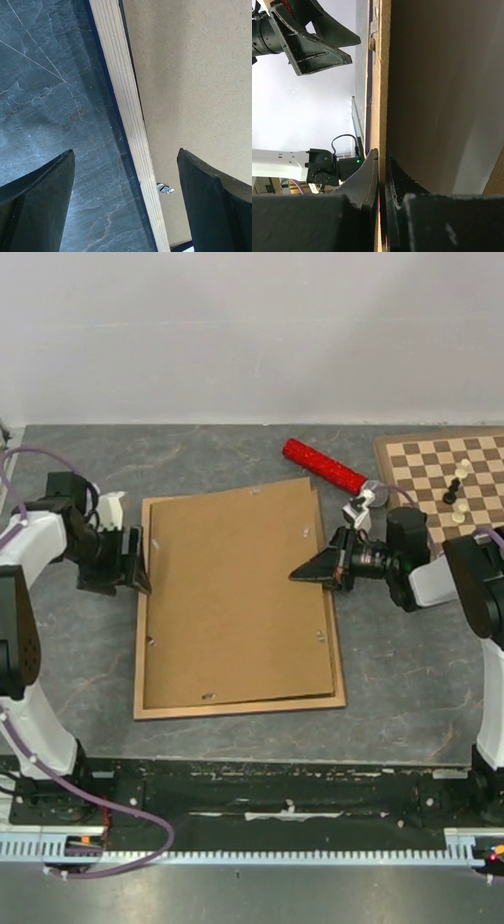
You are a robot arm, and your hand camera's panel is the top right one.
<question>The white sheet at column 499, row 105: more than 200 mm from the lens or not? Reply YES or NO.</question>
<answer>NO</answer>
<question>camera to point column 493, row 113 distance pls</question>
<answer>around 117 mm</answer>
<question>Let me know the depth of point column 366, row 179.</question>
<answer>around 92 mm</answer>
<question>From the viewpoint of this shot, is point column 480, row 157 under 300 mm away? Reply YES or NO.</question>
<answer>YES</answer>
